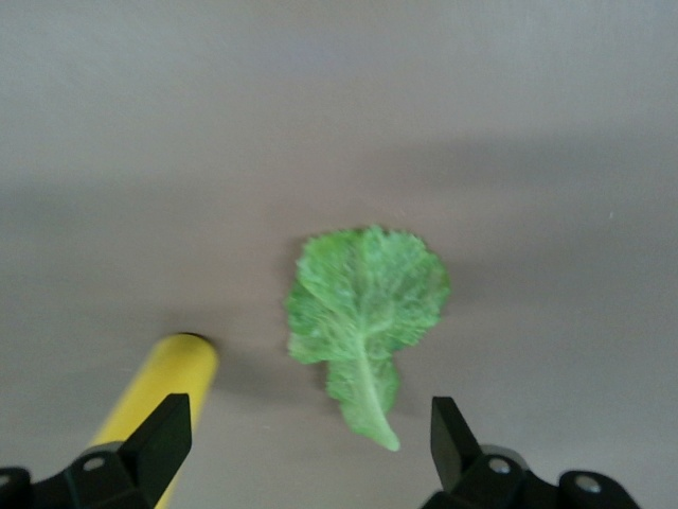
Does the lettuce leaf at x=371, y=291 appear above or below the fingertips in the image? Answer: The lettuce leaf at x=371, y=291 appears above the fingertips in the image.
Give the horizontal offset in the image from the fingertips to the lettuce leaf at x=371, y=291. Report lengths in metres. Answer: It's 0.032 m to the right.
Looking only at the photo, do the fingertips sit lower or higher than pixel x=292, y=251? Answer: In the photo, the fingertips appear lower than pixel x=292, y=251.
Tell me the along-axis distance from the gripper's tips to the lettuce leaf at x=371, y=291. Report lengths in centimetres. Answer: Still 12.2 cm.
